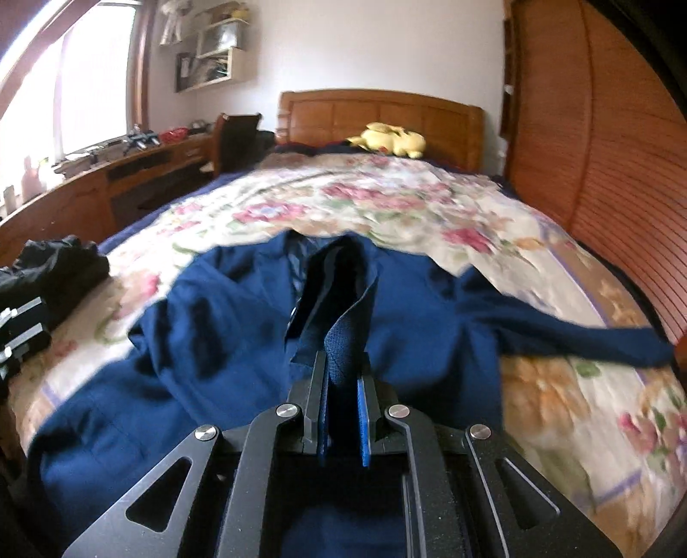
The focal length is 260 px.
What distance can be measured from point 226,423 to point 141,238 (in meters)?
0.617

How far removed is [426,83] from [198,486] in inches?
78.94

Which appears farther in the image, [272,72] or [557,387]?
[272,72]

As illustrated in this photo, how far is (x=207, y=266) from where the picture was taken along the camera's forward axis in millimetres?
374

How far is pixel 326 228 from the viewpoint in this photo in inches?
22.62

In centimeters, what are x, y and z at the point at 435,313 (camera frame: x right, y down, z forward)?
(11.4, 2.7, 30.7)

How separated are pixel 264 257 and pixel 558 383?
1.579 ft

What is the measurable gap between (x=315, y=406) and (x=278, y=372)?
175 mm

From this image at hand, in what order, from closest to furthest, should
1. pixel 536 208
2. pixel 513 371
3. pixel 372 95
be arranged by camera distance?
pixel 513 371, pixel 536 208, pixel 372 95

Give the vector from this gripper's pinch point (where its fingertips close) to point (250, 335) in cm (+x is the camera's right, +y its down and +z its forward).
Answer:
(-9.8, 1.1, 13.9)

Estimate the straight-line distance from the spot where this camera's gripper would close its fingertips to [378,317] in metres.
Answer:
0.195

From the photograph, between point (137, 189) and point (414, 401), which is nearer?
point (414, 401)

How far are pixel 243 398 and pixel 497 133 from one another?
2.055m

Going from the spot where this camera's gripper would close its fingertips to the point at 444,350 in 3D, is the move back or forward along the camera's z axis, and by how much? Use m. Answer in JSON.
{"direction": "forward", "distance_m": 0.127}

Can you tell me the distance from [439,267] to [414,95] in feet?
5.206

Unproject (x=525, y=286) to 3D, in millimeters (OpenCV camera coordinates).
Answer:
(336, -9, 399)

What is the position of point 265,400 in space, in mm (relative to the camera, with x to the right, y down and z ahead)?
(-66, 95, 210)

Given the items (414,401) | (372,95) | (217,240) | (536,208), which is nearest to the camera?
(414,401)

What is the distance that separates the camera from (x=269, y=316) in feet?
0.942

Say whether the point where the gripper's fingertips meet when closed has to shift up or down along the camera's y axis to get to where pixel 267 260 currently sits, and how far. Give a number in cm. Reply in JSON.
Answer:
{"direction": "up", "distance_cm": 8.9}

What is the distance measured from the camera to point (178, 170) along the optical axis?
4.192ft

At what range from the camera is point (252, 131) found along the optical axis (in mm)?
1265

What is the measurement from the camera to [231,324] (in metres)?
0.276

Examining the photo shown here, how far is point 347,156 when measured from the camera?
4.422 feet

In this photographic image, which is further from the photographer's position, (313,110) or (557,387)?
(313,110)

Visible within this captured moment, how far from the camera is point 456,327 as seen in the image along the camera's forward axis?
0.921ft

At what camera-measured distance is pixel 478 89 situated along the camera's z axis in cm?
122.6
